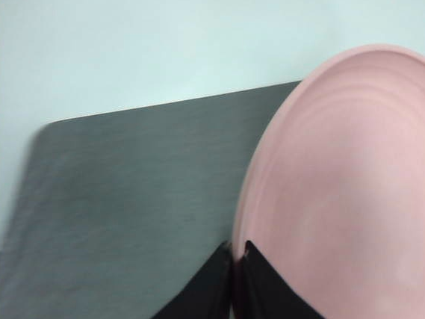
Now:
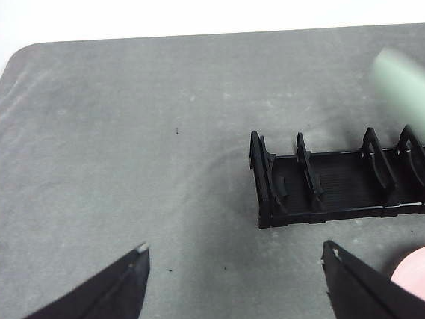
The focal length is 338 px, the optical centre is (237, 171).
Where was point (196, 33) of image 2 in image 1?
[206, 98]
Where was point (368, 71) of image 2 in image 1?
hidden
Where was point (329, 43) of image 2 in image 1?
hidden
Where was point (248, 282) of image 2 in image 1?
out of view
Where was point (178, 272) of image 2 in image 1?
out of view
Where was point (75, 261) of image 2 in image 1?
out of view
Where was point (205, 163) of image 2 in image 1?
hidden
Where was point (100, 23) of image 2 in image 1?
[111, 100]
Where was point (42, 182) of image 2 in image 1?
[65, 287]
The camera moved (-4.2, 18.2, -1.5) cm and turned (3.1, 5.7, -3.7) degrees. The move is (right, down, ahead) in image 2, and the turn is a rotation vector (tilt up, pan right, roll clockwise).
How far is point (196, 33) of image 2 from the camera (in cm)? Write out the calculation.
Match in image 1: (206, 98)
Lens distortion: small
With the camera's turn undone = (206, 98) rotated by (-3.1, -5.7, 3.7) degrees = (176, 113)
Parallax in y = 113 - 33 = 80 px
Pixels from centre = 113 - 171 = -58 px
Depth = (focal length * move down - pixels from centre * move ahead) / parallax = (338 * 18.2 - (-58) * (-1.5)) / 80 = (6151.6 - 87) / 80 = 6064.6 / 80 = 75.8 cm
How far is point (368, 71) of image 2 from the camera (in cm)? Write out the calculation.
Match in image 1: hidden, so can't triangulate
Depth by eye ~ 68.6 cm
